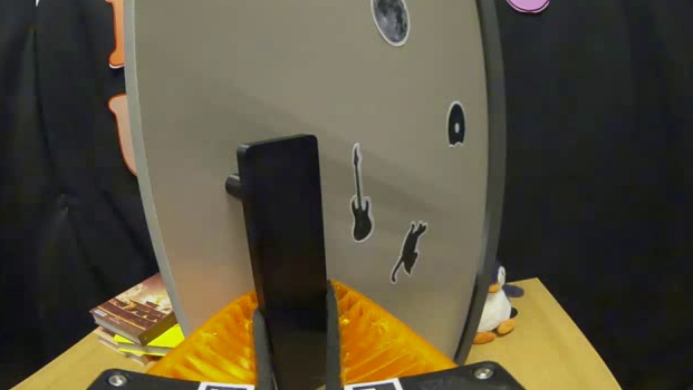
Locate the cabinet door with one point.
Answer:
(269, 56)

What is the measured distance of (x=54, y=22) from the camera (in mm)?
598

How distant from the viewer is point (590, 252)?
893mm

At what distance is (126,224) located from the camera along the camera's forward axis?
0.819 meters

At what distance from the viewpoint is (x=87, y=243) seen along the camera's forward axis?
0.775m

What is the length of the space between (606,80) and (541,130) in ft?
0.861

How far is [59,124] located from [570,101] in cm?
128.5

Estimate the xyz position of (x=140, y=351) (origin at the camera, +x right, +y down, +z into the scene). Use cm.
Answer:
(-30.7, 30.3, 46.3)

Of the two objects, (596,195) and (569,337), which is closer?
(569,337)

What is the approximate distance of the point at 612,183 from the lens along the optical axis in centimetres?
82.9

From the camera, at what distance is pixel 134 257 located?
0.848m

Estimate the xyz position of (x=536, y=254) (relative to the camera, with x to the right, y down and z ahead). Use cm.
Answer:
(52.2, 20.6, 90.5)

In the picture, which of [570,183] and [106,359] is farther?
[570,183]

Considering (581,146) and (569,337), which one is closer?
(569,337)

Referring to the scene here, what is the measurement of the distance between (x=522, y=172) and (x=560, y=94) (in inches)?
9.62

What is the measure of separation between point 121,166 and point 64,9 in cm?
50.9

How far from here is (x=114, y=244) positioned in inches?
32.00

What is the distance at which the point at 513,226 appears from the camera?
0.887m
